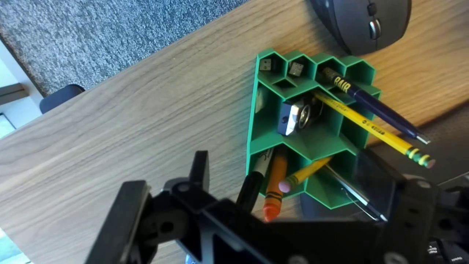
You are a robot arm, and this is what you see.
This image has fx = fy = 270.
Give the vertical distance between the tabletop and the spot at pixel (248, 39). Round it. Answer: About 0.00 m
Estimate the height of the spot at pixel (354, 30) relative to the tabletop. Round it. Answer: About 0.03 m
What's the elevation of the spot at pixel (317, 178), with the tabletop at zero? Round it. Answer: About 0.06 m
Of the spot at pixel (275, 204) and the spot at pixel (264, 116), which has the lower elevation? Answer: The spot at pixel (264, 116)
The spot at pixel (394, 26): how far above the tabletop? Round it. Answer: About 0.03 m
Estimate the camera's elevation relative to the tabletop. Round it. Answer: About 0.29 m
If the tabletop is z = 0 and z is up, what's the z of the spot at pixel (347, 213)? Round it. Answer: About 0.03 m
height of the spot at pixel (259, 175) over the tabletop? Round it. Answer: About 0.08 m
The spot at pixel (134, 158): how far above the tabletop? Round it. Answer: About 0.00 m
